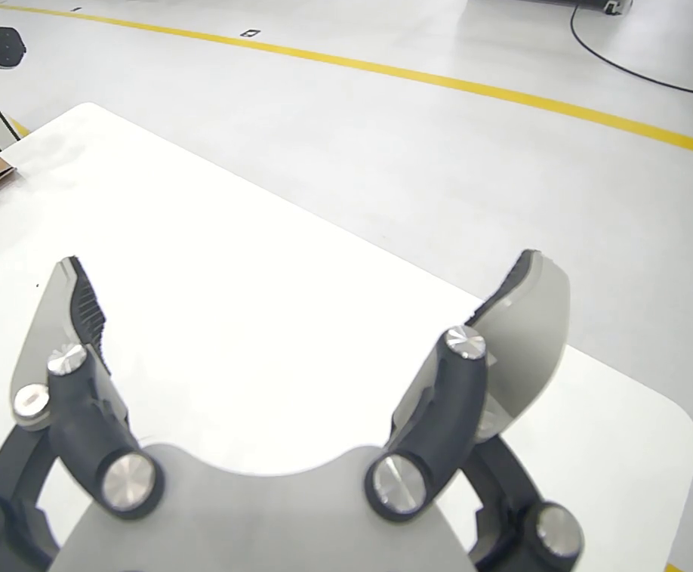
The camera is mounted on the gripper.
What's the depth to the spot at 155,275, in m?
Around 0.405 m
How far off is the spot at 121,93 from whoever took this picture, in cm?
Around 176.6 cm
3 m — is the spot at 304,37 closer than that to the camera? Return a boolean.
True
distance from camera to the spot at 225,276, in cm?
Around 40.3 cm
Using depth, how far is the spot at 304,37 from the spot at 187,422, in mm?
Around 2480 mm
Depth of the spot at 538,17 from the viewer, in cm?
Around 213.3 cm
